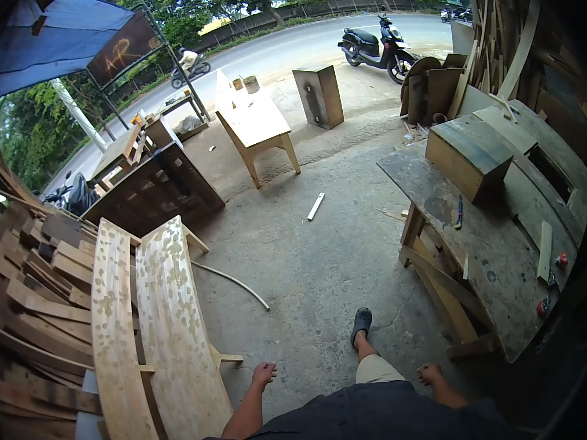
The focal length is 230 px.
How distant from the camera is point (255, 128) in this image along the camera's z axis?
181.0 cm

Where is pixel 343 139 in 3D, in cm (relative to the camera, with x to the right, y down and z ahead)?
(51.5, -81.4, 218.7)

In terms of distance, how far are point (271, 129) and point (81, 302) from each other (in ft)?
6.488

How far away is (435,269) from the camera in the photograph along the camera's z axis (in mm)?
937

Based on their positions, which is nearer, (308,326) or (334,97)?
(308,326)

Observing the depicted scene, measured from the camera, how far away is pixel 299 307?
4.628 feet

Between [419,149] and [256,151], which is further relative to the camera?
[256,151]

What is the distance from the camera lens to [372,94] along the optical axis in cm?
281.6

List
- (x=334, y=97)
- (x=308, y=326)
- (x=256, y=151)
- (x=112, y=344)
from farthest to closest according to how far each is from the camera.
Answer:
(x=334, y=97), (x=256, y=151), (x=308, y=326), (x=112, y=344)

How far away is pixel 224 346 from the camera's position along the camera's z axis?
1.320m

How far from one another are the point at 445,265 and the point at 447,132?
0.617 meters

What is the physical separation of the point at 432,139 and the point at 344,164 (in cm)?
126.3

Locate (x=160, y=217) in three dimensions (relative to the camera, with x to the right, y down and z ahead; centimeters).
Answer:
(-121.7, -2.6, 184.1)

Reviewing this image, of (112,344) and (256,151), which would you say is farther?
(256,151)

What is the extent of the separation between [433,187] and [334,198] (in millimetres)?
1095

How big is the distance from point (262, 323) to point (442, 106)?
2.735 m

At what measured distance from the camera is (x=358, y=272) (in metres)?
1.458

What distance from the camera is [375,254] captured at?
149.0 cm

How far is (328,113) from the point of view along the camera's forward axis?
2.217 meters

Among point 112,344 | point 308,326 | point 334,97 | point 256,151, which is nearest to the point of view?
point 112,344

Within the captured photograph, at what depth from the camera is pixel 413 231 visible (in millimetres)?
1068

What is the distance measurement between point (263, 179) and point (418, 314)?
1725mm

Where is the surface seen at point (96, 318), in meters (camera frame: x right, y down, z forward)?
(-0.943, 0.484, 0.719)
